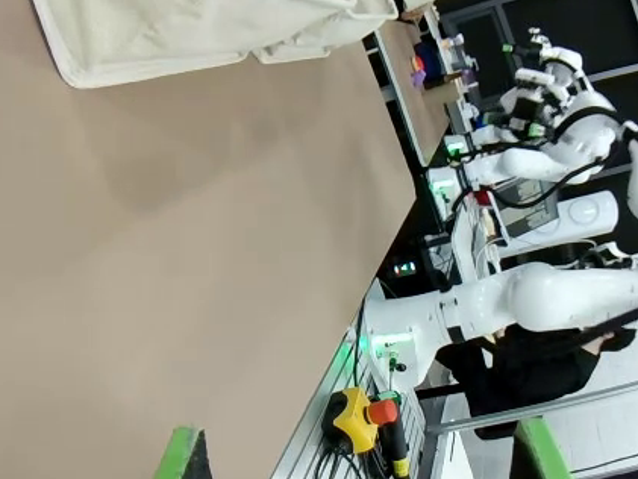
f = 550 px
How much greater is the camera distance to pixel [347, 231] than to the basket at [173, 3]? Use a full sentence. -> Behind the basket at [173, 3], at a greater camera distance, sits pixel [347, 231], by 0.422 meters.
How much greater is the camera distance to pixel [622, 367] than to pixel [272, 162]? Use a full sentence. -> Behind pixel [272, 162], at a greater camera distance, sits pixel [622, 367], by 2.695 meters.
How much greater is the camera distance to pixel [502, 11] than to pixel [353, 167]? Use a full sentence. -> Behind pixel [353, 167], at a greater camera distance, sits pixel [502, 11], by 3.352 meters.
